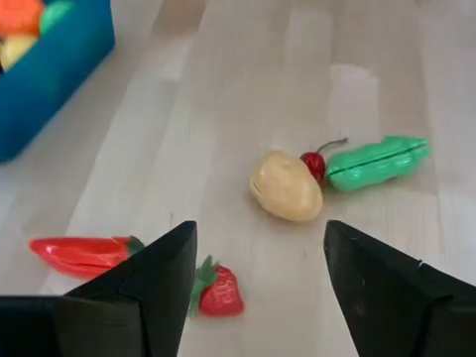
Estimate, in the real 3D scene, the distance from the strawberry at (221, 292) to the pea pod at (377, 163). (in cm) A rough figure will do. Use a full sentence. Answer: The distance from the strawberry at (221, 292) to the pea pod at (377, 163) is 15cm.
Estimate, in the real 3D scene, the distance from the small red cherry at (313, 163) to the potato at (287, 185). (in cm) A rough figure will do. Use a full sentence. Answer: The distance from the small red cherry at (313, 163) to the potato at (287, 185) is 4cm.
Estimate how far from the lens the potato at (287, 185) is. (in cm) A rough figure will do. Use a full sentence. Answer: The estimated depth of the potato at (287, 185) from the camera is 22cm.
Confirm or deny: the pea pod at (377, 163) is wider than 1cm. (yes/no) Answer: Yes.
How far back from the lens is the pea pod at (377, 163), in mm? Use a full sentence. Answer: Measured from the camera, the pea pod at (377, 163) is 239mm away.
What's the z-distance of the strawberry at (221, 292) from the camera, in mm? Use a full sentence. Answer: Along the camera's viewing axis, the strawberry at (221, 292) is 195mm out.
